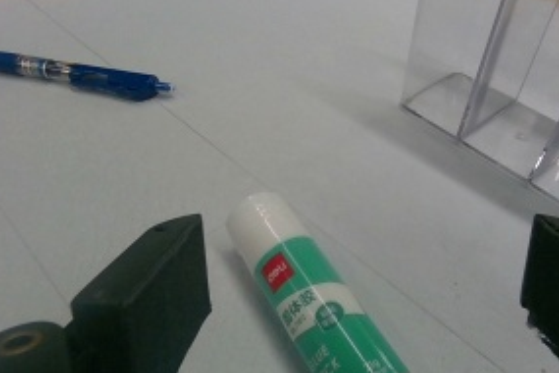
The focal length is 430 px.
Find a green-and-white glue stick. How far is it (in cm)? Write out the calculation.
Location: (334, 324)
Edge pixels: (295, 344), (355, 300)
Size in pixels = sqrt((355 - 295)^2 + (344 - 300)^2) = 74 px
Actual size ≈ 2.3 cm
Distance from the camera = focal length * actual size / size in pixels = 430 * 2.3 / 74 = 13.4 cm
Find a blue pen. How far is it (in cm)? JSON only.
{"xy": [59, 71], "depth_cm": 24.4}
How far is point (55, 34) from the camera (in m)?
0.289
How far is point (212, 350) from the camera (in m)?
0.148
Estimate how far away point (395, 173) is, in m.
0.208
